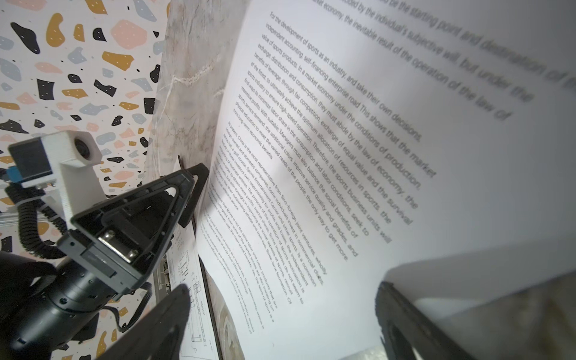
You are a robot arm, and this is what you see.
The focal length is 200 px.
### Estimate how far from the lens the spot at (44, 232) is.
71.5 cm or so.

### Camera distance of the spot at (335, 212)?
11.5 cm or so.

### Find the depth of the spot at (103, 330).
Roughly 68.2 cm.

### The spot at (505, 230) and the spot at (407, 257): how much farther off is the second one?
Looks like 2.2 cm.

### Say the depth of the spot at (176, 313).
Close to 8.2 cm.

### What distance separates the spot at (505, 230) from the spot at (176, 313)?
Looks like 12.2 cm.

